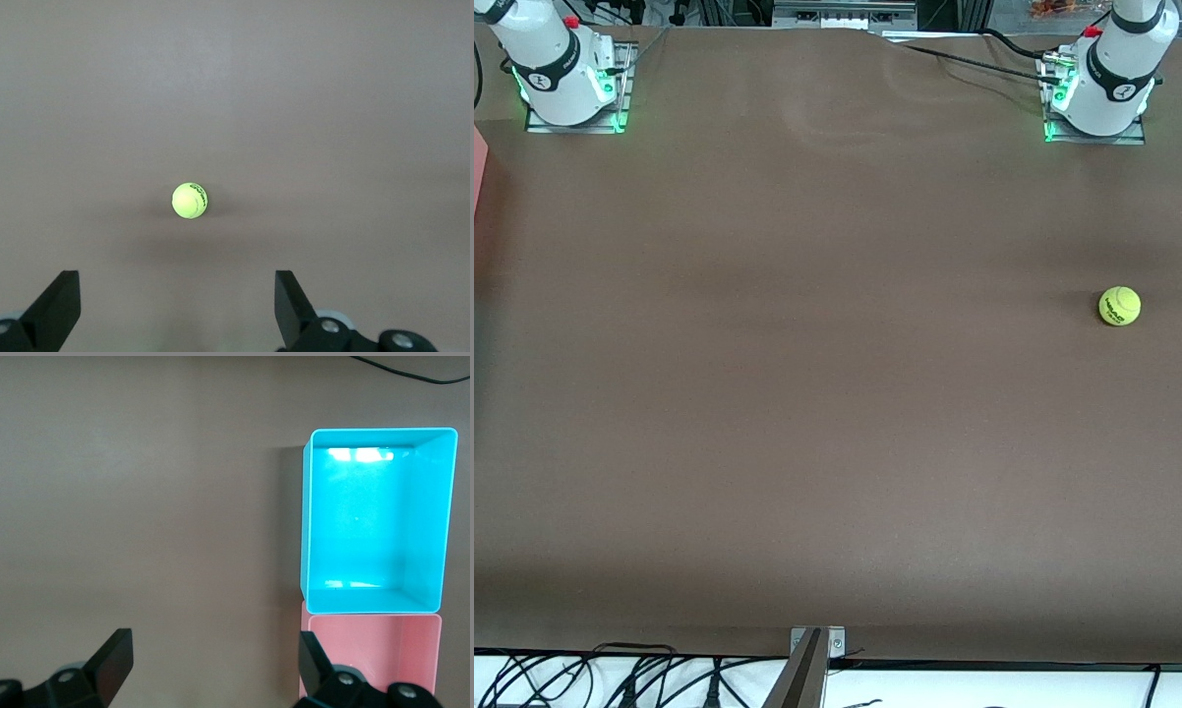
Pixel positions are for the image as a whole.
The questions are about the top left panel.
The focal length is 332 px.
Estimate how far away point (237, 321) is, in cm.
68.0
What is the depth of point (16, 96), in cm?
64.1
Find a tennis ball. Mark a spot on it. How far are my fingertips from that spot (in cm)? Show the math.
Where the fingertips would meet: pixel (178, 276), depth ≈ 16.4 cm
Tennis ball: pixel (189, 199), depth ≈ 60.1 cm
Ahead = object depth - fingertip depth = 60.1 - 16.4 = 43.7 cm
Right of the fingertips ≈ -0.8 cm
Down from the fingertips ≈ 2.6 cm
Straight-line distance = √(ahead² + right² + down²) = √(43.7² + (-0.8)² + 2.6²) = 43.8 cm
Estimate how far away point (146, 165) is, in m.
0.65
